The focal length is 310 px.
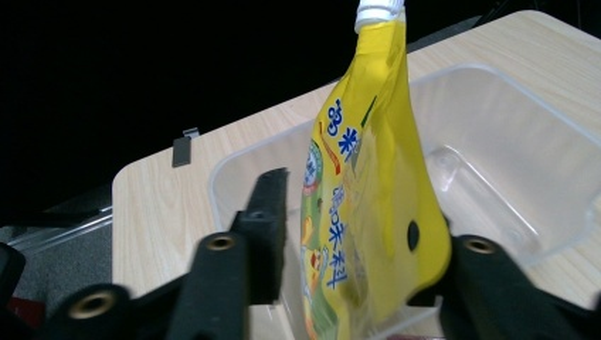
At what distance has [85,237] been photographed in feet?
3.796

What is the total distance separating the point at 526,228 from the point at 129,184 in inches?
15.69

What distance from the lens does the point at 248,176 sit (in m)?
0.248

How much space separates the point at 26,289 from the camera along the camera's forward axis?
109.3 centimetres

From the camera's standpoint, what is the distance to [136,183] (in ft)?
1.161

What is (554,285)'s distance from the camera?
225 millimetres

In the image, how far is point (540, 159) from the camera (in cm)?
23.0

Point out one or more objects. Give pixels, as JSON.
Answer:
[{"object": "yellow pouch", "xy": [367, 206]}, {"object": "clear plastic tub", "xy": [510, 163]}]

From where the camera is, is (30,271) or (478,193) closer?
(478,193)

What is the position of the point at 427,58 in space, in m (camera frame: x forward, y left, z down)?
(0.403, -0.167, -0.146)

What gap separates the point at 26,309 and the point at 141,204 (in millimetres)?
1059

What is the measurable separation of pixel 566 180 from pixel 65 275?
4.557 feet

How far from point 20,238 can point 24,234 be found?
19 mm

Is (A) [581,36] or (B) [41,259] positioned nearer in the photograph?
(A) [581,36]

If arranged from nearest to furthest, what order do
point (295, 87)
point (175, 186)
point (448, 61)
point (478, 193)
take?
point (478, 193) < point (175, 186) < point (448, 61) < point (295, 87)

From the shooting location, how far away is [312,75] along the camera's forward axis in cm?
85.5

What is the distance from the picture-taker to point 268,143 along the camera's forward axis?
235 millimetres

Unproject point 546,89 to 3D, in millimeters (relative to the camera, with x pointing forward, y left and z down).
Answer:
(339, -273, -89)
